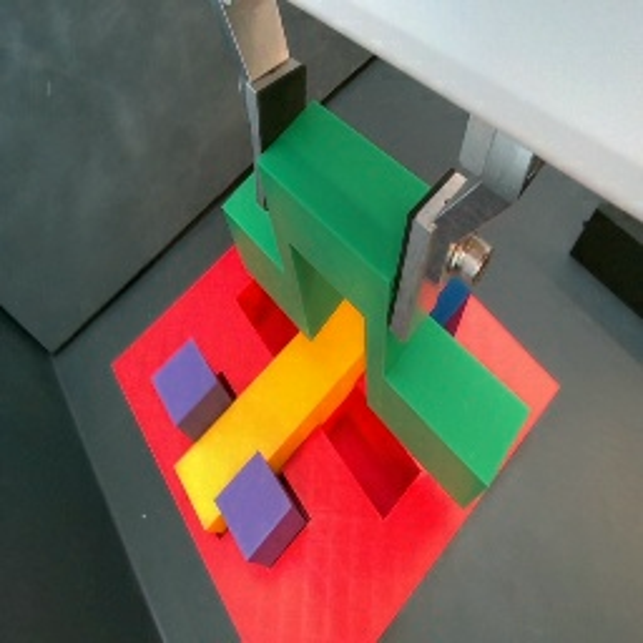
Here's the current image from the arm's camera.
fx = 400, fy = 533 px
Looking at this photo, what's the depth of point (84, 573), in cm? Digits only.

26.7

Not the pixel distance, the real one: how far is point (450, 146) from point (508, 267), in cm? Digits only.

11.9

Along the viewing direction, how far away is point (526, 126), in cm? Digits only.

6.2

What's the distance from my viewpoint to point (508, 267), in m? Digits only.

0.353

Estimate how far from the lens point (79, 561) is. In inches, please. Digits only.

10.6

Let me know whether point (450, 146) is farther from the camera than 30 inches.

no

